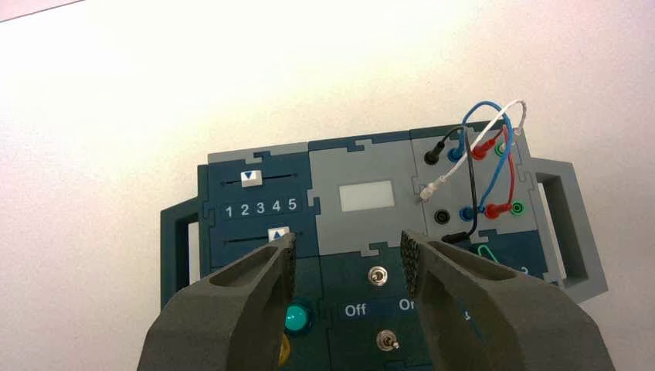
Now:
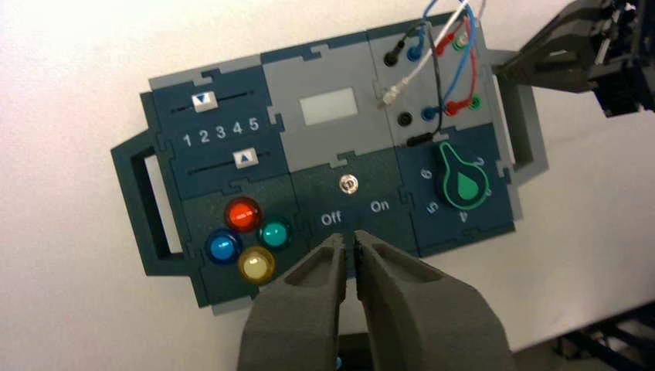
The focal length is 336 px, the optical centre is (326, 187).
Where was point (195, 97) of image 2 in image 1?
[243, 173]
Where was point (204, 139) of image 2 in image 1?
[244, 212]
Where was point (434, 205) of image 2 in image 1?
hidden
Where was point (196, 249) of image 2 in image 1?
hidden
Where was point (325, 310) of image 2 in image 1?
on the gripper
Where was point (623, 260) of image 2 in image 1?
out of view
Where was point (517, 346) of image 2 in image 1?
out of view
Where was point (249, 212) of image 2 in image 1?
hidden
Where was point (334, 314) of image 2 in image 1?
on the gripper
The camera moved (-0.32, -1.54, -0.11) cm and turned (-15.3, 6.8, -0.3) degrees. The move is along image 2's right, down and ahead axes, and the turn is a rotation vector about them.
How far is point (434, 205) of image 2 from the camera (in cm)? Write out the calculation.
Match in image 1: hidden, so can't triangulate
Depth ≈ 31.8 cm
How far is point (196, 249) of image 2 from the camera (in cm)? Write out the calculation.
Match in image 1: hidden, so can't triangulate
Depth ≈ 29.5 cm
